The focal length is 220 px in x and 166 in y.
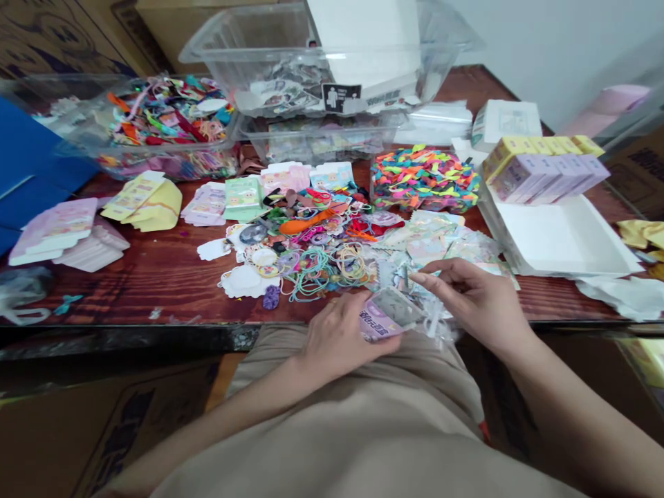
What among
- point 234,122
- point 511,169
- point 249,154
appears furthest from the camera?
point 249,154

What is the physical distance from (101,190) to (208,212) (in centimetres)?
29.7

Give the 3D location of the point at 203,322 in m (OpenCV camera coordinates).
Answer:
(-0.201, 0.152, 0.341)

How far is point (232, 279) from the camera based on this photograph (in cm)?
36.3

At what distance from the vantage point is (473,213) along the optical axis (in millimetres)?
438

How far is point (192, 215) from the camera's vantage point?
1.453 feet

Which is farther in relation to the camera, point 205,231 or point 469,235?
point 205,231

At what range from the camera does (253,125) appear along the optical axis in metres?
0.458

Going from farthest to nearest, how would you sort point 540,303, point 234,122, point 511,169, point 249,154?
point 249,154
point 234,122
point 511,169
point 540,303

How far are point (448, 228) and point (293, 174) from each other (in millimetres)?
346

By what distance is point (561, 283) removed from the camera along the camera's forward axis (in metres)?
0.358

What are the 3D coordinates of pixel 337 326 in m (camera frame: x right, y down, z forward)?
(0.006, 0.110, 0.233)

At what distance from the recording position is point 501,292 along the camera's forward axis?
190 millimetres

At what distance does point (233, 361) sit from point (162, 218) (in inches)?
17.35

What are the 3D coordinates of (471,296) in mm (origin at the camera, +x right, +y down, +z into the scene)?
(132, 59, 206)

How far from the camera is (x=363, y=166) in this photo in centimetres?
51.8

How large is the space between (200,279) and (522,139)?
652 mm

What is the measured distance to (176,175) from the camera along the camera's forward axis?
0.483m

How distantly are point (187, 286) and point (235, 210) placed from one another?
20.9 cm

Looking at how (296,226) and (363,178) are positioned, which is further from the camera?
(363,178)

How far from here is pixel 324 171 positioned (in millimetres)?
470

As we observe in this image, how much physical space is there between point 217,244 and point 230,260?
0.050 meters

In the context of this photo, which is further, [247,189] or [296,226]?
[247,189]
